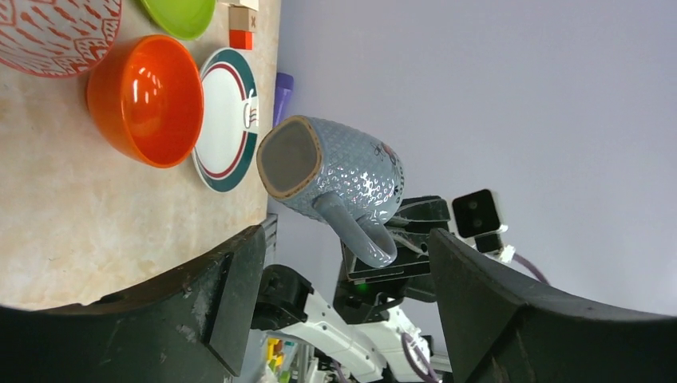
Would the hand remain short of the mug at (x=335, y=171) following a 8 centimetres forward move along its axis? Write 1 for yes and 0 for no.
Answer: 0
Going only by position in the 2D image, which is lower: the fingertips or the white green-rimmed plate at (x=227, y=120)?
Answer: the fingertips
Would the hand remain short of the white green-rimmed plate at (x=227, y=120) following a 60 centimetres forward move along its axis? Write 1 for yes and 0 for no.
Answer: 0
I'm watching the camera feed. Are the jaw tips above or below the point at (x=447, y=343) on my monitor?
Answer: above
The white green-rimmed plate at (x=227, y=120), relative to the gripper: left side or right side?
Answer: left
